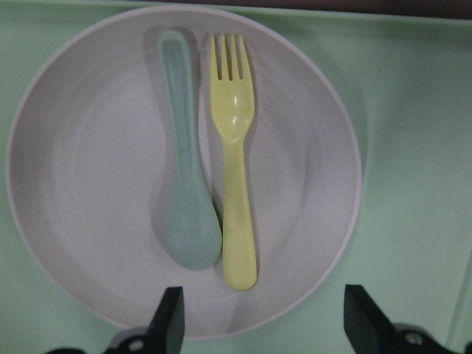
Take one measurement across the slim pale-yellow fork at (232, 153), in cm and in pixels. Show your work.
True size: about 15.9 cm
Edge pixels: (231, 35), (235, 288)
Apparent size = sqrt((235 - 231)^2 + (288 - 35)^2) = 253 px
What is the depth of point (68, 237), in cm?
21.4
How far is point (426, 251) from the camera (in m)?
0.240
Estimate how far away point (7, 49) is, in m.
0.188
